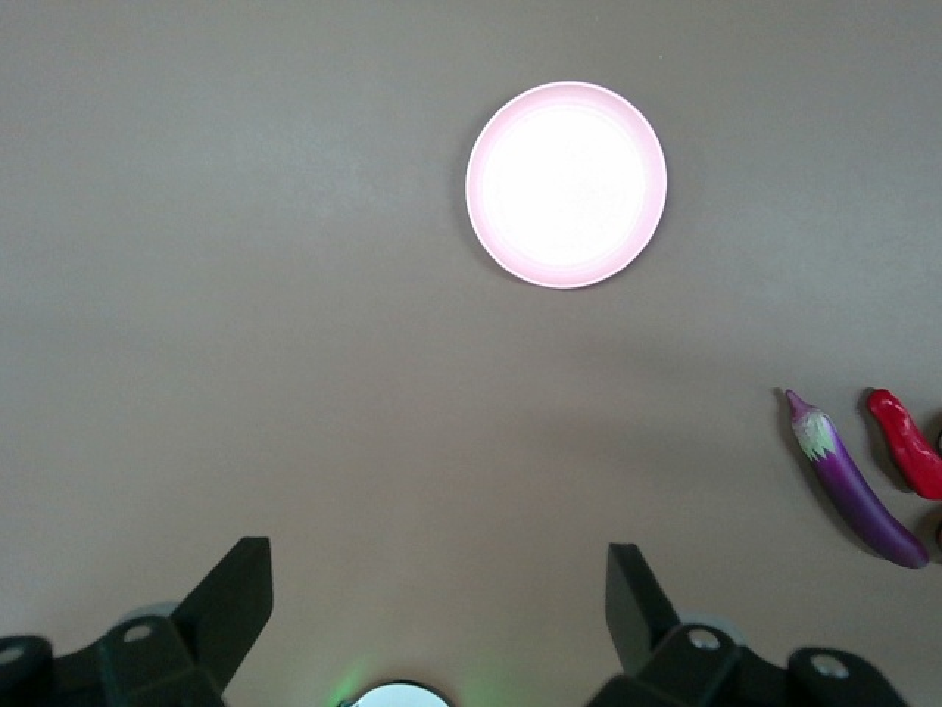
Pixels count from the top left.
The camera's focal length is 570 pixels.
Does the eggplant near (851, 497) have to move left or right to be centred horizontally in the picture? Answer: left
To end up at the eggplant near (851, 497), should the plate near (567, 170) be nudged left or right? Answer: right
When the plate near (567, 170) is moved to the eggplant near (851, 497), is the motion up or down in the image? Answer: down
